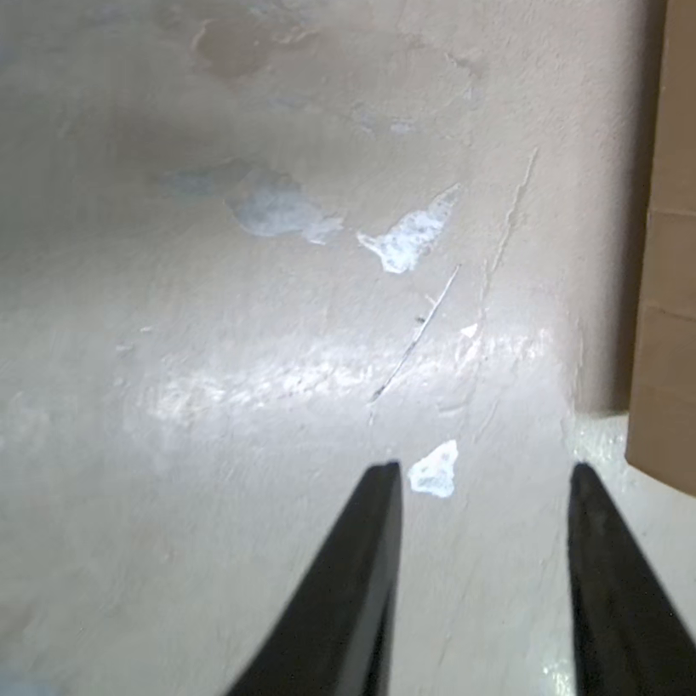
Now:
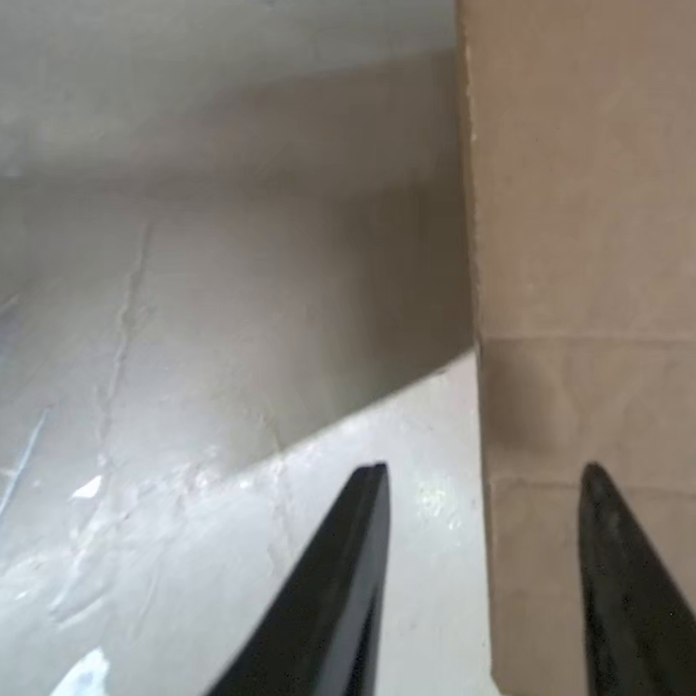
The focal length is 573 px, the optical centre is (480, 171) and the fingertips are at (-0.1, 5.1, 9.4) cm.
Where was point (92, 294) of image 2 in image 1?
[496, 194]
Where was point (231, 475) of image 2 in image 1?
[550, 356]
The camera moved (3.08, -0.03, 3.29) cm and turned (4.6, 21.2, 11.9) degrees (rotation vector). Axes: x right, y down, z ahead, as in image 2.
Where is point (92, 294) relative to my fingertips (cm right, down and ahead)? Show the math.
Match in image 1: (496, 194)
Lens distortion: small
With the camera's turn undone = (496, 194) rotated by (-4.6, -21.2, -11.9) degrees = (287, 262)
Shift in x = 287 - 92 = 195 px
Pixels from centre = 287 - 480 = -193 px
Depth = (focal length * move right - pixels from centre * move ahead) / shift = (573 * 3.08 - (-193) * 3.29) / 195 = (1764.84 - (-634.97)) / 195 = 2399.81 / 195 = 12.3 cm
Right of the camera = (x - centre x) * depth / focal length = (92 - 480) * 12.3 / 573 = -8.3 cm
Down from the camera = (y - centre y) * depth / focal length = (294 - 171) * 12.3 / 573 = 2.6 cm
From the fingertips = (right, down, depth) - fingertips = (-8.3, 2.6, 12.3) - (-0.1, 5.1, 9.4) = (-8.2, -2.5, 2.9) cm
Would closing now pinch that exact spot? no
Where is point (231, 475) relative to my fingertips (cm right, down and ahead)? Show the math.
Match in image 1: (550, 356)
Lens distortion: small
With the camera's turn undone = (550, 356) rotated by (-4.6, -21.2, -11.9) degrees = (379, 414)
Shift in x = 379 - 231 = 148 px
Pixels from centre = 379 - 480 = -101 px
Depth = (focal length * move right - pixels from centre * move ahead) / shift = (573 * 3.08 - (-101) * 3.29) / 148 = (1764.84 - (-332.29)) / 148 = 2097.13 / 148 = 14.2 cm
Right of the camera ≈ -6.1 cm
Down from the camera ≈ 7.0 cm
From the fingertips = (right, down, depth) - fingertips = (-6.1, 7.0, 14.2) - (-0.1, 5.1, 9.4) = (-6.0, 1.9, 4.8) cm
Would closing now pinch that exact spot? no
